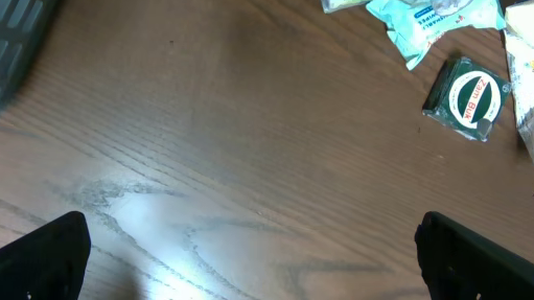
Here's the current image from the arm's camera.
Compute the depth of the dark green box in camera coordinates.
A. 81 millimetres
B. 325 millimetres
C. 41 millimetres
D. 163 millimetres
B

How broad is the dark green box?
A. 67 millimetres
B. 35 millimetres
A

